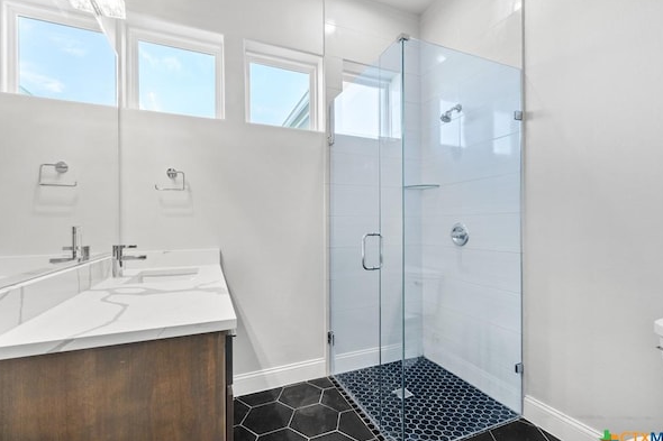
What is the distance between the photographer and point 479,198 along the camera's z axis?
2141mm

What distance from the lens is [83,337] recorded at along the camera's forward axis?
0.81m

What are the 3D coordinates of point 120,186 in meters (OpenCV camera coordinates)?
(-1.21, -0.19, 1.87)

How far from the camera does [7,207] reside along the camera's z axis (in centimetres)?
98

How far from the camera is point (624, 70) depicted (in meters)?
1.41

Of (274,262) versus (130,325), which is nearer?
(130,325)

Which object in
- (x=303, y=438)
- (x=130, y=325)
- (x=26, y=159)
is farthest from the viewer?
(x=303, y=438)

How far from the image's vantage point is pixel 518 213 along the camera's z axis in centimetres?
190

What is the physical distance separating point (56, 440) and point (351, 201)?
5.87ft

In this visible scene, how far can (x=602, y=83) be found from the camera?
1492 millimetres

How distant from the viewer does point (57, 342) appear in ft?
2.60

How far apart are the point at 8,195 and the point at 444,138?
2215 mm

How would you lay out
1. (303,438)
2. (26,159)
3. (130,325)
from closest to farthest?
(130,325) < (26,159) < (303,438)

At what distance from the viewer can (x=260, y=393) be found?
7.17 feet

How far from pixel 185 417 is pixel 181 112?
1.84 metres

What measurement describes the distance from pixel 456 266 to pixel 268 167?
1.52m

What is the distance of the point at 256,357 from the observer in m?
2.21

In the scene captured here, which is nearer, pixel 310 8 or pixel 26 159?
pixel 26 159

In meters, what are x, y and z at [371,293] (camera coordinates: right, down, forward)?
(0.27, 0.49, 2.12)

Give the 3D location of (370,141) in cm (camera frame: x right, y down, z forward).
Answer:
(25, -50, 205)

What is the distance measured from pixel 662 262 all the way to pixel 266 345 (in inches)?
85.0

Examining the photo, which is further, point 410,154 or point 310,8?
point 310,8

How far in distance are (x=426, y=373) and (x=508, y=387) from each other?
53 cm
